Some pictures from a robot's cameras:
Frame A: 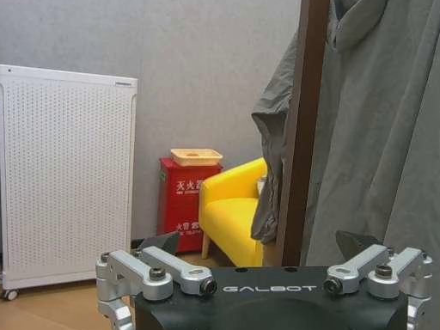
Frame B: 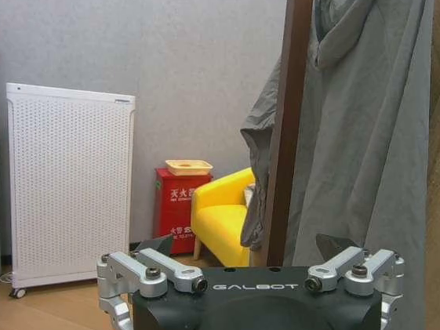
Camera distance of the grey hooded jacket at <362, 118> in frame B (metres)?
approximately 0.55 m
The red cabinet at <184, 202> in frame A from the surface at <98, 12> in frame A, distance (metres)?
approximately 1.17 m
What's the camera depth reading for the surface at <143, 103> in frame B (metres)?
approximately 2.05 m
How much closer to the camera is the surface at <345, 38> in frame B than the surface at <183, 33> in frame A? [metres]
1.48 m
